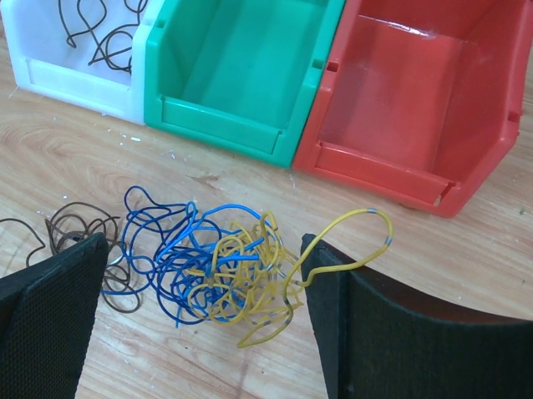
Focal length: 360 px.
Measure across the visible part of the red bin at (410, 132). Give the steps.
Physical size ≈ 12.1 cm
Edge pixels: (330, 55), (520, 117)
Apparent size = √((520 - 330)² + (117 - 55)²) = 200 px
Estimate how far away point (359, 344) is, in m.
0.088
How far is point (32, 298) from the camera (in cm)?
8.8
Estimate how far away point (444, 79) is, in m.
0.306
